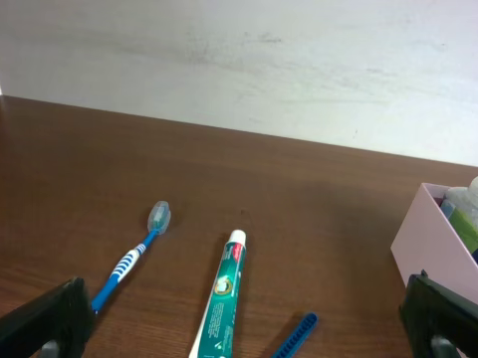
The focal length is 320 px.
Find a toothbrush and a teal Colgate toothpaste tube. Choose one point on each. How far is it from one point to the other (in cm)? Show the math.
Toothbrush: pixel (161, 214), depth ≈ 35.2 cm
Teal Colgate toothpaste tube: pixel (214, 337), depth ≈ 24.5 cm
Gap across the image ≈ 10.8 cm
Depth gap = 35.2 − 24.5 = 10.7 cm
Total distance = √(gap across the image² + depth gap²) = √(10.8² + 10.7²) = 15.2 cm
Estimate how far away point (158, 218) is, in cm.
34.7
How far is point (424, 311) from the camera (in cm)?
8.4
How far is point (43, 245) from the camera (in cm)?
31.9
